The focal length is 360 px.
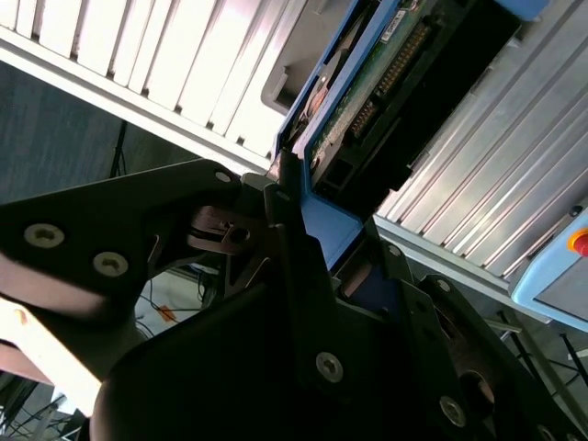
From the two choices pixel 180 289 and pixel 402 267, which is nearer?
pixel 402 267

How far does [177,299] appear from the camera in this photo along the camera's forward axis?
148.9cm

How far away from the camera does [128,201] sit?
0.274 feet

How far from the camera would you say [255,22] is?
372 mm

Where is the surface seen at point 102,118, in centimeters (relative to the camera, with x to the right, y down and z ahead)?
(-66.6, -34.8, 126.1)

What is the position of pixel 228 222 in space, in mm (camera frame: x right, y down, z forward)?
(-19, 1, 106)

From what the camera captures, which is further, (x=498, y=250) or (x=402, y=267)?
(x=498, y=250)

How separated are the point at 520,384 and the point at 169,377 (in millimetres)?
86

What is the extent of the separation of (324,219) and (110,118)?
1.348m

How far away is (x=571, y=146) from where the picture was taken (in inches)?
17.33

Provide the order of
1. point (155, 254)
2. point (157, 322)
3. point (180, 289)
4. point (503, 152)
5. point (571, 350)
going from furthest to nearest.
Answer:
1. point (571, 350)
2. point (157, 322)
3. point (180, 289)
4. point (503, 152)
5. point (155, 254)

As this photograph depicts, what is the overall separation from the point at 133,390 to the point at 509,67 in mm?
470

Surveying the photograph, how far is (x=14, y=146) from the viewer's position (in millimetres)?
1323

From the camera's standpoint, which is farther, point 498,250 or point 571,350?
point 571,350

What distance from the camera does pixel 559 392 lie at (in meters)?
1.605

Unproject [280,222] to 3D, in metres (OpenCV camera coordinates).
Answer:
(-0.003, 0.001, 0.100)

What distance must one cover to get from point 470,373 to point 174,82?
1.322 ft

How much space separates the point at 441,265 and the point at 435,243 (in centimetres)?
4.3

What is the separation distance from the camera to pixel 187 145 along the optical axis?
440mm

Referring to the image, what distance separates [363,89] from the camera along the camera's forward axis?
0.126 metres

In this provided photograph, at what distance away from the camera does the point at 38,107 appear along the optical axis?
1247mm

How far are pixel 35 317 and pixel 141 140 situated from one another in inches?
53.47

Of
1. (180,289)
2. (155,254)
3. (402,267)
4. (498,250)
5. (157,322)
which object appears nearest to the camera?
(155,254)
